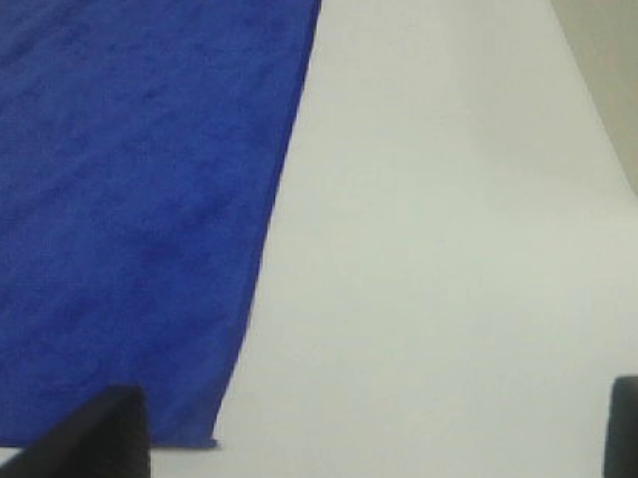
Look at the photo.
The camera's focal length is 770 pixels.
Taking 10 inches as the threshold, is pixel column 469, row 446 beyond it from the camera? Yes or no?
yes
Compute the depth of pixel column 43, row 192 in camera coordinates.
19 inches
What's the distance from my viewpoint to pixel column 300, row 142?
20 inches
